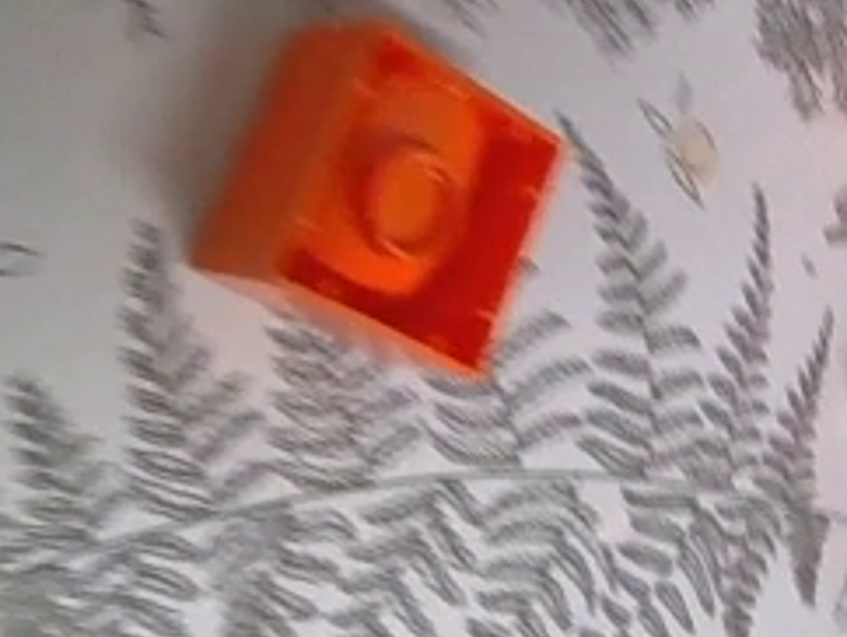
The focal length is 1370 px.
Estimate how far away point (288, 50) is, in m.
0.162
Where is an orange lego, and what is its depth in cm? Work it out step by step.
Position in the image: (390, 183)
Edges: (254, 130), (527, 241)
Span in the image = sqrt((527 - 254)^2 + (241 - 130)^2) = 295 px
Physical span ≈ 3.5 cm
Distance from the camera = focal length * physical span / span in the image = 1370 * 3.5 / 295 = 16.3 cm
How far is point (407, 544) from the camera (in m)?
0.178
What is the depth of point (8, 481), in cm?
14.4
